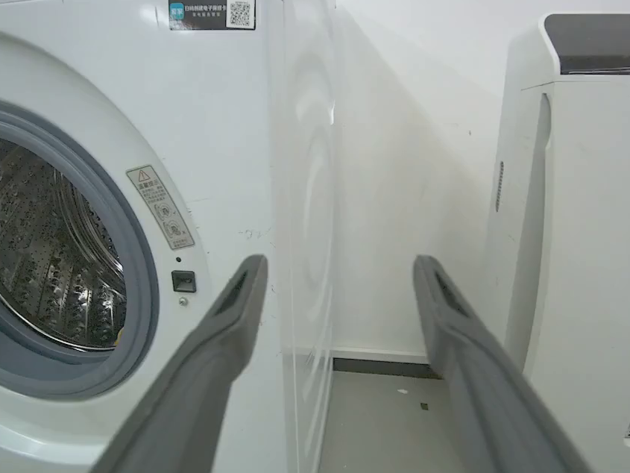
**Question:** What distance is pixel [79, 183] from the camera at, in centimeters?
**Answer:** around 34.9 cm

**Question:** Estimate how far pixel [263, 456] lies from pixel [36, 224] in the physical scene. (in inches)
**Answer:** around 26.5 in

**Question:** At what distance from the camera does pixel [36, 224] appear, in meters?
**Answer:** around 0.757 m

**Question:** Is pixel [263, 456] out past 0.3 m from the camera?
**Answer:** yes

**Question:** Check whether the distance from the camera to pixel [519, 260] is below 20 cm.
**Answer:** no

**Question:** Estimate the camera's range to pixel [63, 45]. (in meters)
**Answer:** around 0.301 m

